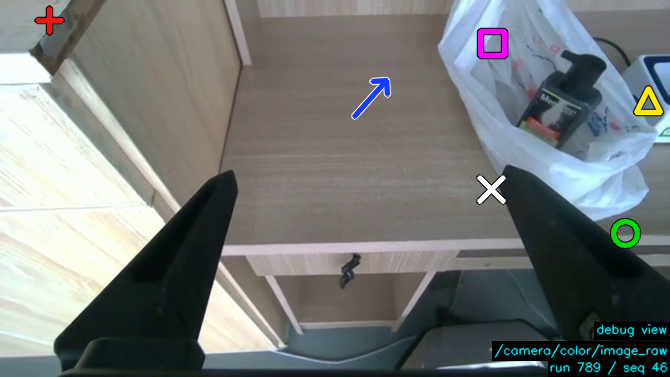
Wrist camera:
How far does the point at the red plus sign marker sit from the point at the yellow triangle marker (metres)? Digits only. 0.643
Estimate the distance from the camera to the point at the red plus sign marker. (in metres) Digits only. 0.193
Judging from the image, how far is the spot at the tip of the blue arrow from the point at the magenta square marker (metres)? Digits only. 0.179
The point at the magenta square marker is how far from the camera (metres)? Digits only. 0.552
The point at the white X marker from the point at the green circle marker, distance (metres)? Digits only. 0.157
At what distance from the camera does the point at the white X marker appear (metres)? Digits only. 0.441
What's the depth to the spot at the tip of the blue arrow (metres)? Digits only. 0.557
